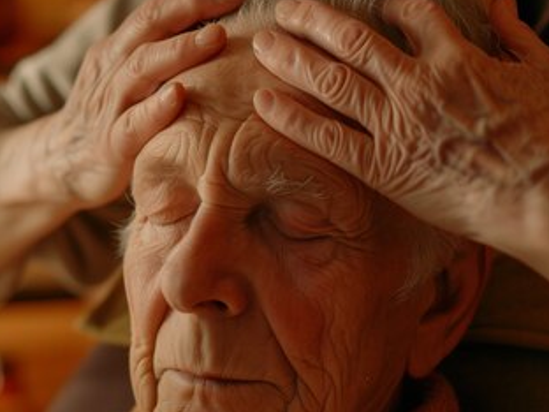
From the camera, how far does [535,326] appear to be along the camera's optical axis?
1.16 m

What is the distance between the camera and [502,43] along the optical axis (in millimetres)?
1034

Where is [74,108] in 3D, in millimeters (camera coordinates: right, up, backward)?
(-228, 112, -1218)

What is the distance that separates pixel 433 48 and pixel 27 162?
645 mm

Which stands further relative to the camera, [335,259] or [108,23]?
[108,23]

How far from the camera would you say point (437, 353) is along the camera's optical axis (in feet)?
3.62

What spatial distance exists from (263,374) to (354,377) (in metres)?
0.09

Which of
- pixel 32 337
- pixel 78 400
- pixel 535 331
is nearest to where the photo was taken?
pixel 535 331

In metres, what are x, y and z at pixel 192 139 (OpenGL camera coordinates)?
(-0.08, 0.06, -0.98)

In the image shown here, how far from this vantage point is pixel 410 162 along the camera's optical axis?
0.89m

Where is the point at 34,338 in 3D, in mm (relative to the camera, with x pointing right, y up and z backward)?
(-780, -432, -3454)

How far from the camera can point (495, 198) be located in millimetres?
862

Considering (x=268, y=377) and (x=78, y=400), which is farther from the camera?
(x=78, y=400)

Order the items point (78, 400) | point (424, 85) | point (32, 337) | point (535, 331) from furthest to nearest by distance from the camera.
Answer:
point (32, 337) → point (78, 400) → point (535, 331) → point (424, 85)

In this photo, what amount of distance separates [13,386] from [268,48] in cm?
246

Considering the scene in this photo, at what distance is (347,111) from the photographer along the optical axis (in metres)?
0.91

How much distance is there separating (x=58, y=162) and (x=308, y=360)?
464mm

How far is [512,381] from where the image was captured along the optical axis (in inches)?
45.8

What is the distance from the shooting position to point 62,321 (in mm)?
3469

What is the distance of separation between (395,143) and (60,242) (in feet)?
2.65

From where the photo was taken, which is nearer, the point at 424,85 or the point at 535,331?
the point at 424,85

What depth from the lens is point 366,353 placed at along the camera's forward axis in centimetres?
101

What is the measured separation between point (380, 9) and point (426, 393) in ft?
1.34
